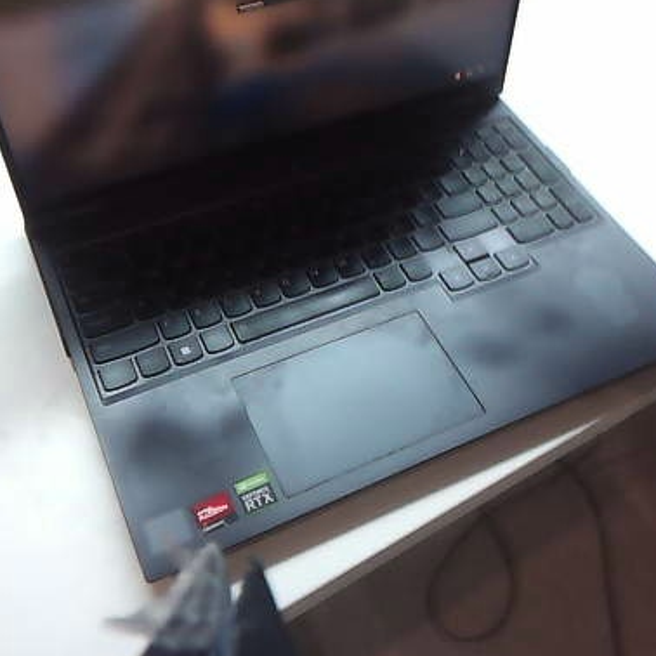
From the jaws, how far left or right is the touchpad at pixel column 354, row 398?
Answer:
3.3 cm to the right
In the direction the gripper is pointing, how far off is the touchpad at pixel column 354, row 398?
Answer:
~28.1 cm
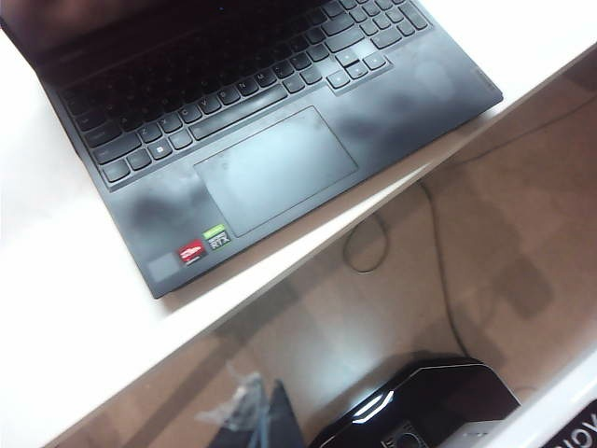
In the direction the gripper is pointing, how far off is the touchpad at pixel column 283, row 165?
Answer:
~27.7 cm
